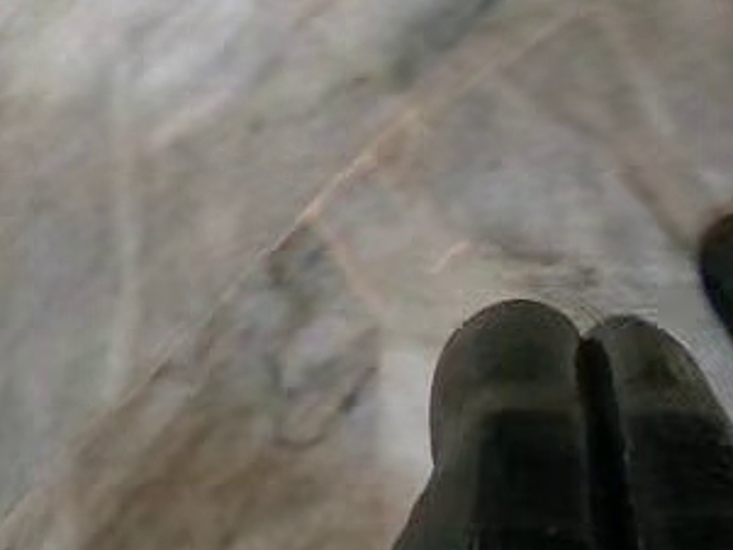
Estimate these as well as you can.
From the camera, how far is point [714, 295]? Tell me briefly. The camera is 609 millimetres from point [714, 295].
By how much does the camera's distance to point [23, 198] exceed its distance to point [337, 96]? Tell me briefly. It's 120 millimetres deeper.
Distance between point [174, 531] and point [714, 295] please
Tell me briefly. ~450 millimetres
